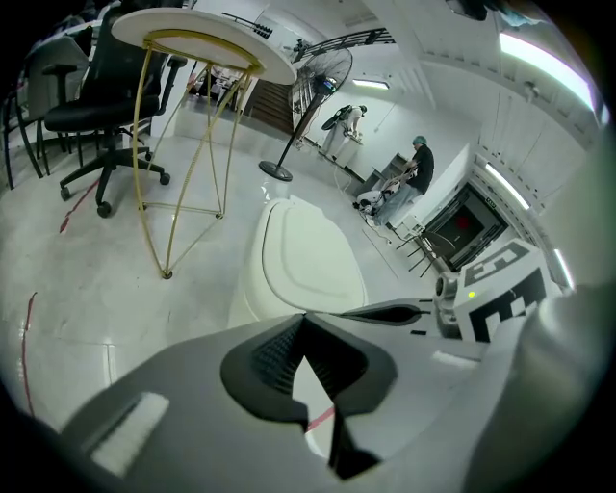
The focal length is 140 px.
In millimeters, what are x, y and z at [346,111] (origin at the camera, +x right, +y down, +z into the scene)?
(875, -2825, 2380)

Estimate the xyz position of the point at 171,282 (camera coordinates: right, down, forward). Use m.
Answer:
(-0.458, 0.134, 0.387)

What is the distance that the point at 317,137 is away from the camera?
4.197m

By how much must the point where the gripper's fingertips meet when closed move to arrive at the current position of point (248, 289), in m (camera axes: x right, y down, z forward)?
(-0.071, -0.002, 0.044)

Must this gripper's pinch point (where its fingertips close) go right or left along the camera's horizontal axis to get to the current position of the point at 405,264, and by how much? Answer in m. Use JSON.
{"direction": "right", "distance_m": 1.466}

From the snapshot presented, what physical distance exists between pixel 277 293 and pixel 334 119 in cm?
373.0

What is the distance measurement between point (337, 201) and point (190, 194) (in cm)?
174.7

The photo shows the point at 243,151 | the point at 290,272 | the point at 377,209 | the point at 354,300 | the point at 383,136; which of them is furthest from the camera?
the point at 383,136

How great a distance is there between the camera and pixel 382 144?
2.740 meters

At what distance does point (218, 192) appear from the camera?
2.700 feet

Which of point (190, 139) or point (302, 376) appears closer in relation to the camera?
point (302, 376)

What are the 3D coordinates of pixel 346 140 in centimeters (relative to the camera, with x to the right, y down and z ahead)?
(96.8, -244.7, 291.9)

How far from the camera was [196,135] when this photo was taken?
1138 mm

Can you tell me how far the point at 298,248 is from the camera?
219 millimetres

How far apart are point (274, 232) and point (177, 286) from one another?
0.460 m

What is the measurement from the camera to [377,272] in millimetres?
1214

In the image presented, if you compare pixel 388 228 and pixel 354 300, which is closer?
pixel 354 300

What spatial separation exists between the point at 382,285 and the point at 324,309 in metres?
1.155

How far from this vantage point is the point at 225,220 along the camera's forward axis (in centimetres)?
70.6

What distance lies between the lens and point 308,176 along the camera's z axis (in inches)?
83.79

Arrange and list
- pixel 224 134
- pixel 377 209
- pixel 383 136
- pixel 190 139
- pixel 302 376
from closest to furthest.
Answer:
pixel 302 376
pixel 190 139
pixel 224 134
pixel 377 209
pixel 383 136

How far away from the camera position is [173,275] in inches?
15.91

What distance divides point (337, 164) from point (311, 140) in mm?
2125

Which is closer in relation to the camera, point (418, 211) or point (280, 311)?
point (280, 311)

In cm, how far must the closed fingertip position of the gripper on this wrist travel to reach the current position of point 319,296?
7.0

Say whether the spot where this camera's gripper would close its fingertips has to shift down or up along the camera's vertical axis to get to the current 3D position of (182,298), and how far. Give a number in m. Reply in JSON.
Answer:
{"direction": "down", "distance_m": 0.130}

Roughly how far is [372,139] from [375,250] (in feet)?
10.238
